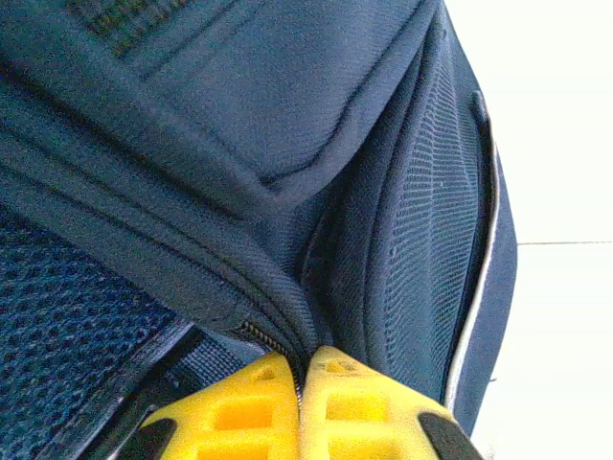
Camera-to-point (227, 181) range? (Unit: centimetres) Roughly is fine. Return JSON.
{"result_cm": 7}
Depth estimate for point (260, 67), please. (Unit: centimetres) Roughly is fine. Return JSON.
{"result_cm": 8}
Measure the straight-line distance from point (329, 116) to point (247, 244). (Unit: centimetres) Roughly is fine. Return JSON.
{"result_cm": 4}
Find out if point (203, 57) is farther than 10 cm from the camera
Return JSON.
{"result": false}
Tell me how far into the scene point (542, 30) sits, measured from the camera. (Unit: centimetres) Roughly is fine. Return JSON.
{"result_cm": 36}
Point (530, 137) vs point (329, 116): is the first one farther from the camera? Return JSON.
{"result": true}
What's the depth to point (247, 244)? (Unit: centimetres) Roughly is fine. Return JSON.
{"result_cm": 8}
